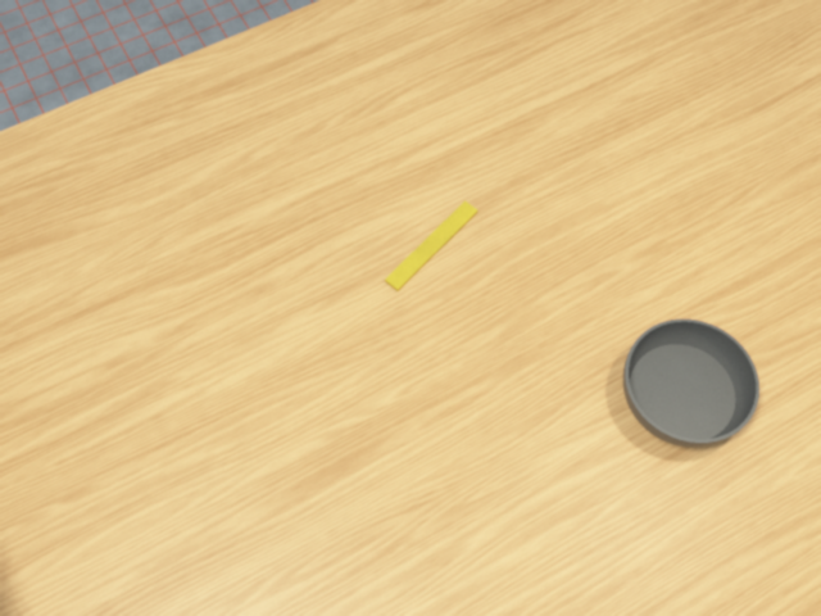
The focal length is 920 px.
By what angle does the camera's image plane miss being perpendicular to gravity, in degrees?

Around 26°

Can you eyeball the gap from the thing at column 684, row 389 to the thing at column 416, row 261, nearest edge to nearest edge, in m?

Around 0.173 m

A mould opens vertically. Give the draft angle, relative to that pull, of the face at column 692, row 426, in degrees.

Around 90°

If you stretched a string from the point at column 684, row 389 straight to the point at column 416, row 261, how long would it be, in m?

Around 0.232 m

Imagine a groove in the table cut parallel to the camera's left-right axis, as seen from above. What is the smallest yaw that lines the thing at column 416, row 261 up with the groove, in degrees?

Around 48°

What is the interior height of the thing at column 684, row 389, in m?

Around 0.027 m

